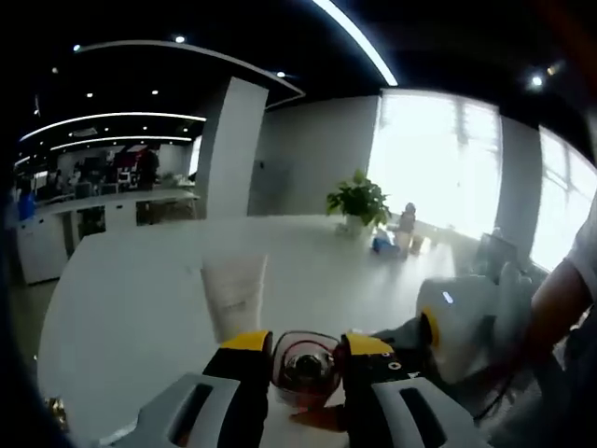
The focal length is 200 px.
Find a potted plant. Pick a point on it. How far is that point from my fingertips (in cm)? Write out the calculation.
Where the fingertips would meet: at (304, 319), depth ~ 12.4 cm
Potted plant: at (359, 200), depth ~ 101.8 cm
Forward = object depth - fingertip depth = 101.8 - 12.4 = 89.4 cm
Right of the fingertips ~ 28.0 cm
Down from the fingertips ~ -28.4 cm
Distance = sqrt(forward**2 + right**2 + down**2) = sqrt(89.4**2 + 28.0**2 + (-28.4)**2) = 97.9 cm
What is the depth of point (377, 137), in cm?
205.8
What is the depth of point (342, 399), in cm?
19.8
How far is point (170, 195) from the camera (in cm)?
205.6
